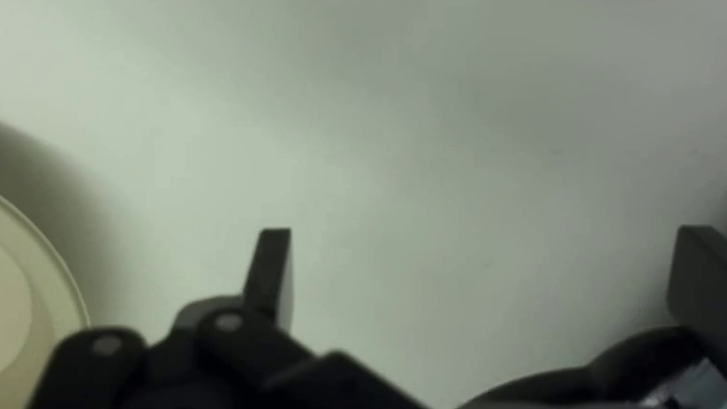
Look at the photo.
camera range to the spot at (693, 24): 276 millimetres
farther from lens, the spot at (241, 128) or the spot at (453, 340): The spot at (453, 340)
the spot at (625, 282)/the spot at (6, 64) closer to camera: The spot at (6, 64)
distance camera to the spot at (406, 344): 320 millimetres
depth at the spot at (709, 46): 280 millimetres
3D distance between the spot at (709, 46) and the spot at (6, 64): 276 millimetres
